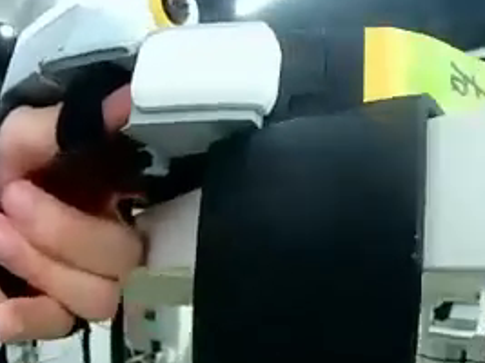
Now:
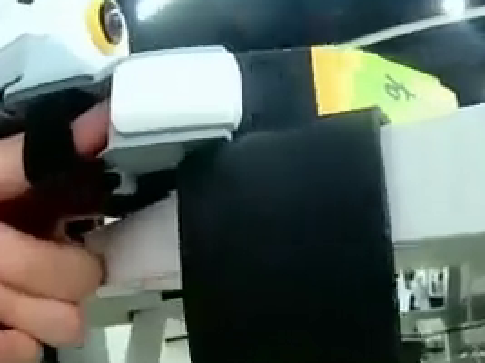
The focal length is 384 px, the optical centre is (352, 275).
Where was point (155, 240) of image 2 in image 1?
[187, 229]
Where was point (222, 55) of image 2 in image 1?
[260, 30]
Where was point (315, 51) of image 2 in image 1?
[369, 30]
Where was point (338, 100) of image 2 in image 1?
[388, 86]
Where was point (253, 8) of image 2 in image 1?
[359, 11]
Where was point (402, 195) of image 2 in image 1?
[440, 205]
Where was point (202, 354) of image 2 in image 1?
moved
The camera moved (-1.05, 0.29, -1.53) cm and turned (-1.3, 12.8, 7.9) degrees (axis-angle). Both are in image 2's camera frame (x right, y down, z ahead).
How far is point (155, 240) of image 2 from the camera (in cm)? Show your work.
Match in image 1: (187, 229)
Lens distortion: too large to triangulate
Estimated depth ≈ 10.9 cm
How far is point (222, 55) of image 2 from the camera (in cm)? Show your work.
Match in image 1: (260, 30)
Lens distortion: too large to triangulate
Estimated depth ≈ 8.0 cm
